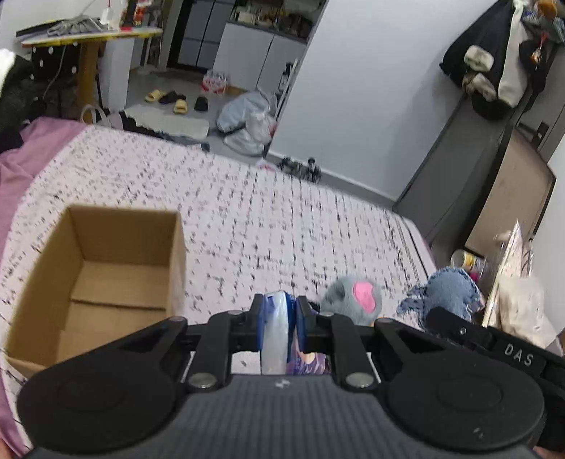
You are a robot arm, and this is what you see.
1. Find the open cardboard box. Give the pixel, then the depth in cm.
(93, 271), 28.4 cm
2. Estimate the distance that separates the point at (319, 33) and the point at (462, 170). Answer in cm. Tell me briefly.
They're about 97.9 cm apart.
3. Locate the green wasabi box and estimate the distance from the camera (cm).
No green wasabi box in view, so I can't say.
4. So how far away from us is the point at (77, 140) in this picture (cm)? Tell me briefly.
Looks like 47.4 cm.
